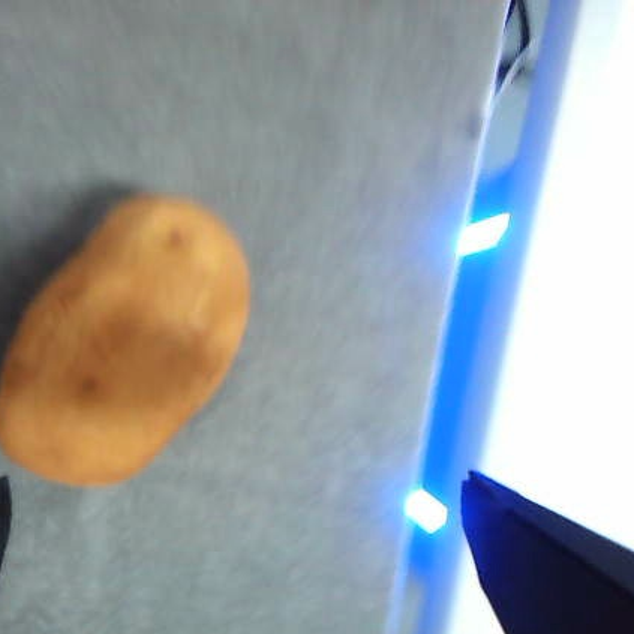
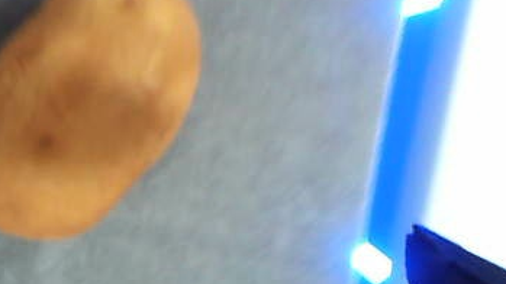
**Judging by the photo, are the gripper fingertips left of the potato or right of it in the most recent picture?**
right

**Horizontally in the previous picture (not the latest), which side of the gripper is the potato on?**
left

